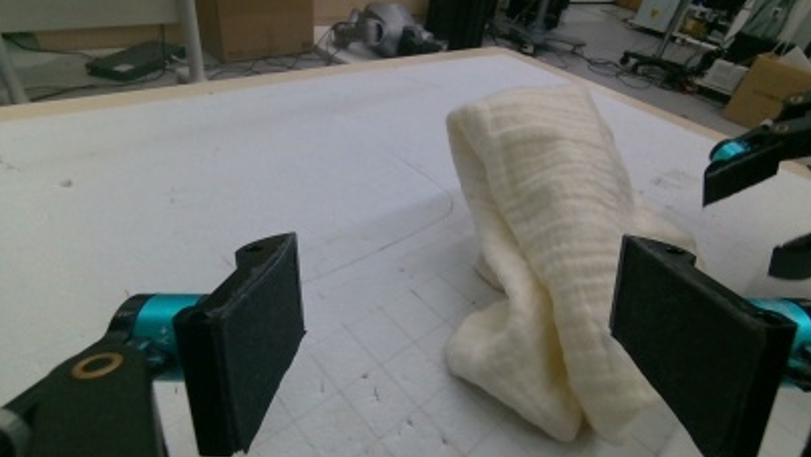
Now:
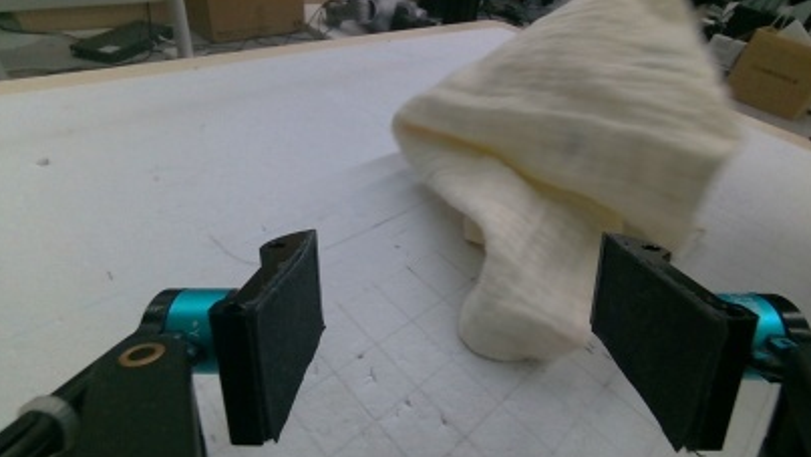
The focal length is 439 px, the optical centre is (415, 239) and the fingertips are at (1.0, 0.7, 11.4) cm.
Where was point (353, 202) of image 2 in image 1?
[360, 226]
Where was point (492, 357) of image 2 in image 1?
[491, 379]
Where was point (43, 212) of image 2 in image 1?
[65, 232]
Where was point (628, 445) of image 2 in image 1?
out of view
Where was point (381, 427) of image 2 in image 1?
[383, 446]
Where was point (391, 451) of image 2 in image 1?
out of view
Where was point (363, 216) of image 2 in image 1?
[369, 239]
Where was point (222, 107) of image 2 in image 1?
[235, 132]
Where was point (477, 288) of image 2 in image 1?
[481, 310]
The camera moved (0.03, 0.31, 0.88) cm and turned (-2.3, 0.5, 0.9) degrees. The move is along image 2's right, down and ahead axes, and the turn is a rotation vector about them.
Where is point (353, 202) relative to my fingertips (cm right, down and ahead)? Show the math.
Match in image 1: (360, 226)
Lens distortion: small
Corrected for the turn = (360, 226) rotated by (2.3, -0.5, -0.9) degrees = (356, 209)
Parallax in y = 209 - 202 = 7 px, too small to triangulate
Depth by eye ~ 24.0 cm
Right of the camera = (x - centre x) * depth / focal length = (353 - 415) * 24.0 / 439 = -3.4 cm
Down from the camera = (y - centre y) * depth / focal length = (202 - 239) * 24.0 / 439 = -2.0 cm
Offset = (right, down, depth) - fingertips = (-3.4, -2.0, 24.0) - (1.0, 0.7, 11.4) = (-4.4, -2.7, 12.6) cm
Between the fingers? no
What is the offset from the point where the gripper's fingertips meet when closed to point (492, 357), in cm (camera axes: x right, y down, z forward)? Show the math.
Match in image 1: (491, 379)
Lens distortion: small
Corrected for the turn = (491, 379) rotated by (2.3, -0.5, -0.9) degrees = (488, 358)
Parallax in x = 488 - 492 = -4 px, too small to triangulate
Depth by eye ~ 17.5 cm
Right of the camera = (x - centre x) * depth / focal length = (492 - 415) * 17.5 / 439 = 3.1 cm
Down from the camera = (y - centre y) * depth / focal length = (357 - 239) * 17.5 / 439 = 4.7 cm
Offset = (right, down, depth) - fingertips = (3.1, 4.7, 17.5) - (1.0, 0.7, 11.4) = (2.1, 4.0, 6.1) cm
Between the fingers? no
